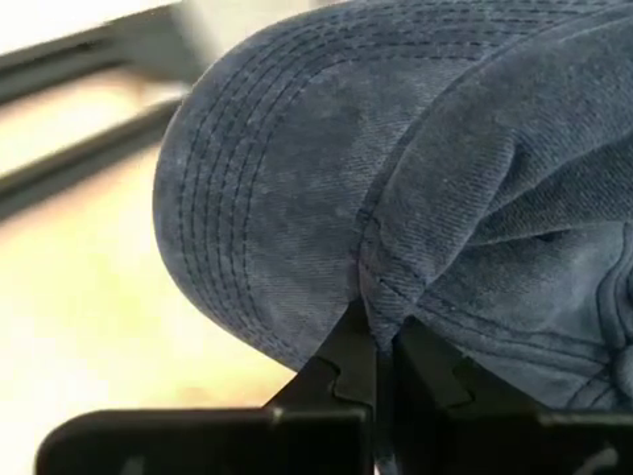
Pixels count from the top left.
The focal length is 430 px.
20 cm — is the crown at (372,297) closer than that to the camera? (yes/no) yes
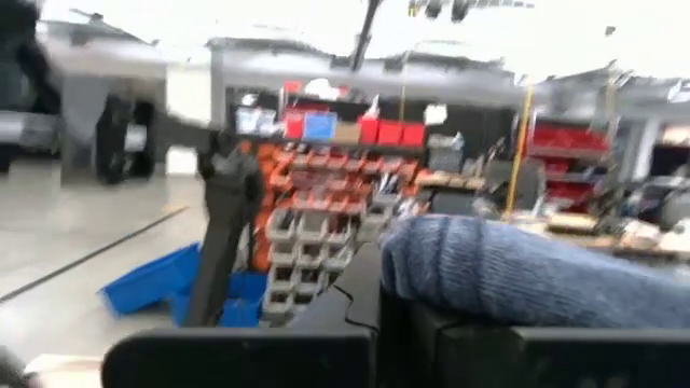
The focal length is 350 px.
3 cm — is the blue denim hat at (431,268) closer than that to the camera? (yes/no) no
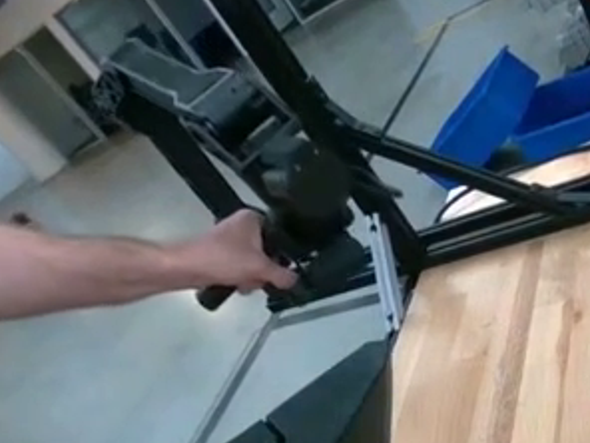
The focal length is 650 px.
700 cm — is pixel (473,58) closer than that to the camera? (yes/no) yes
